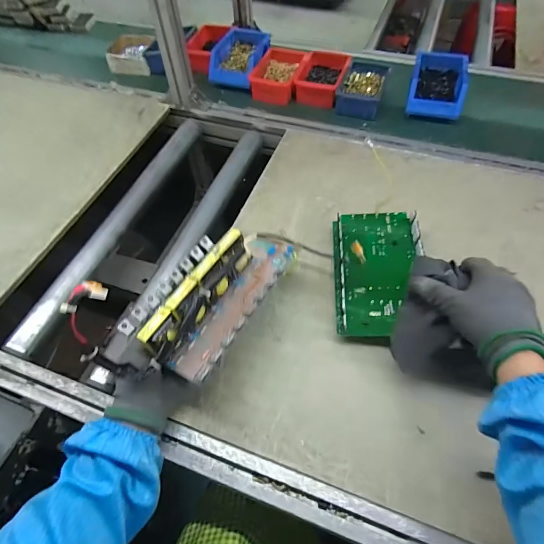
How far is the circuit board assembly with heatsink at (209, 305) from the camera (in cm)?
47.5
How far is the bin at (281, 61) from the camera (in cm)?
86.5
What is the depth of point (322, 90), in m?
0.82
